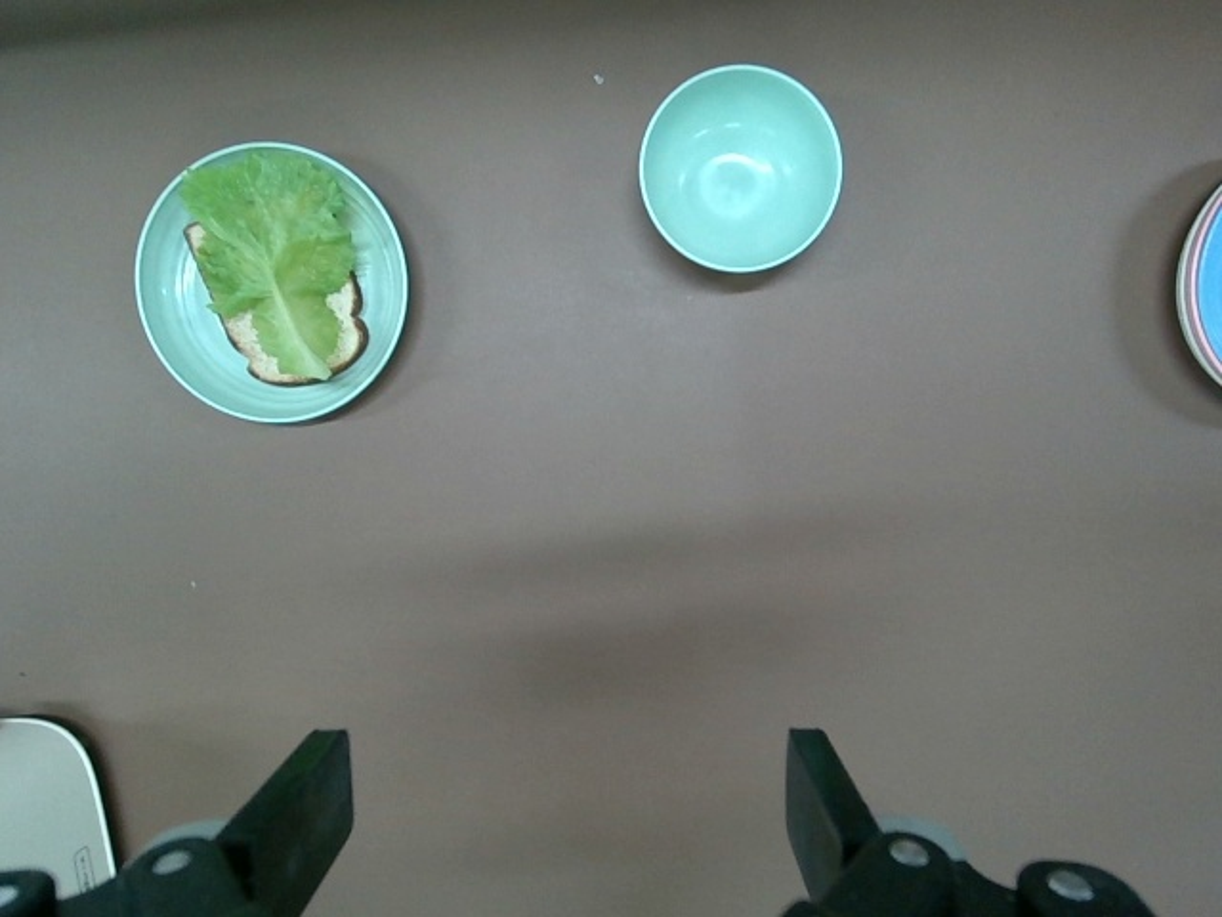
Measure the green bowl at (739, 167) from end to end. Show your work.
Actual span ≈ 13.6 cm
Endpoints: (740, 65), (740, 274)
Span in pixels = 274 − 65 = 209 px
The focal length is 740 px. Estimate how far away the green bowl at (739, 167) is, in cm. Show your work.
Distance = focal length × actual span ÷ span in pixels = 740 × 13.6 ÷ 209 = 48.2 cm
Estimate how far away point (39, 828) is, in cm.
59.2
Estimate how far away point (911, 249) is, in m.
0.544
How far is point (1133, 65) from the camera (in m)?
0.529
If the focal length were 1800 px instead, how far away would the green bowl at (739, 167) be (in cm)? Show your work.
Distance = focal length × actual span ÷ span in pixels = 1800 × 13.6 ÷ 209 = 117.1 cm
